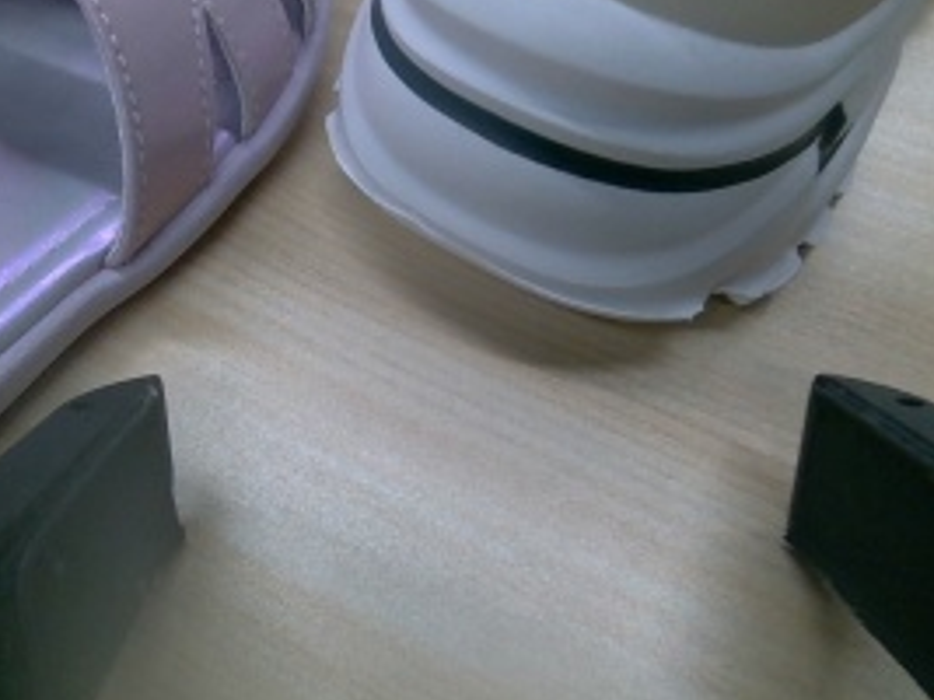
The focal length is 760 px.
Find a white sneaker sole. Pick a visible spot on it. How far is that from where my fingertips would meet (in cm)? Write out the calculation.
Where the fingertips would meet: pixel (475, 414), depth ≈ 11.2 cm
White sneaker sole: pixel (655, 145), depth ≈ 8.8 cm
Forward = object depth − fingertip depth = 8.8 − 11.2 = -2.4 cm
Right of the fingertips ≈ 1.9 cm
Down from the fingertips ≈ -3.2 cm
Straight-line distance = √(forward² + right² + down²) = √((-2.4)² + 1.9² + (-3.2)²) = 4.4 cm
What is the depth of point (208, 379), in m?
0.111
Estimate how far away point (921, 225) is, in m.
0.124
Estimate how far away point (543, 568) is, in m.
0.098
